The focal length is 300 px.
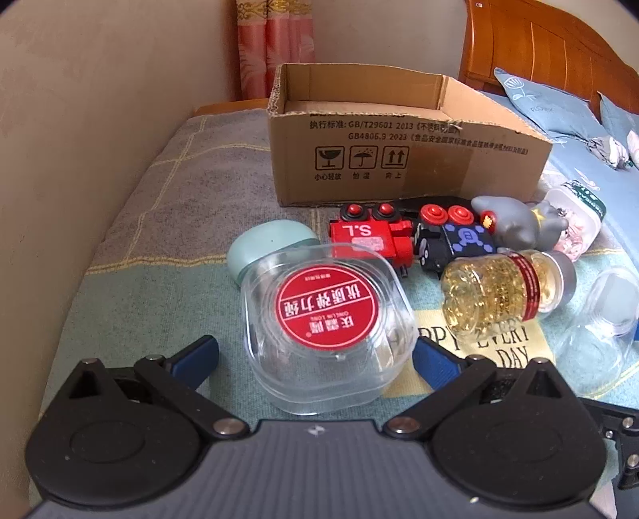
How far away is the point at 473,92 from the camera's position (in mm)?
300

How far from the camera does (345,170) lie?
0.681 ft

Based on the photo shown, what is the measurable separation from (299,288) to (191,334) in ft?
0.243

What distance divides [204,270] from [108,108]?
19.9cm

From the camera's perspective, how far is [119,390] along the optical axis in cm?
6.7

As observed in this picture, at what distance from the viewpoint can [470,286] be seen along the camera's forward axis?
0.457 ft

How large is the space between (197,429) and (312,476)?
3.2 cm

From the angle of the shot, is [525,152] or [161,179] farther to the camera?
[161,179]

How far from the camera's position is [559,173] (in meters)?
0.319

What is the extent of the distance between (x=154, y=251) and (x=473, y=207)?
0.804 feet

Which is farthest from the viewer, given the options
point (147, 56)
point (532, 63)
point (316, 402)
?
point (532, 63)

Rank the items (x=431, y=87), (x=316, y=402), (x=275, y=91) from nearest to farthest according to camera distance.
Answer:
1. (x=316, y=402)
2. (x=275, y=91)
3. (x=431, y=87)

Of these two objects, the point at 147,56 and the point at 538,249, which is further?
the point at 147,56

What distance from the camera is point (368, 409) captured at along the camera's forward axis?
13.2cm

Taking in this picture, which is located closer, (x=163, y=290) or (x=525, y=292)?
(x=525, y=292)

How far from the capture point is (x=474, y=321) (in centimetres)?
13.5

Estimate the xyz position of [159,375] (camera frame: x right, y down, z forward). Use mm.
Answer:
(-49, 34, 80)

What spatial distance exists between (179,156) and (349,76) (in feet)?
0.841

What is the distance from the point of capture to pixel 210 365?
0.424ft

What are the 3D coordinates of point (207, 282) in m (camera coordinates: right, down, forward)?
(-0.070, 0.009, 0.186)

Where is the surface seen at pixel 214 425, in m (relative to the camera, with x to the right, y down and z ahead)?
(-0.024, 0.037, 0.060)

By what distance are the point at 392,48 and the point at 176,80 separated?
1.187 metres

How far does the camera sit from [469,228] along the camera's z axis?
18.0cm
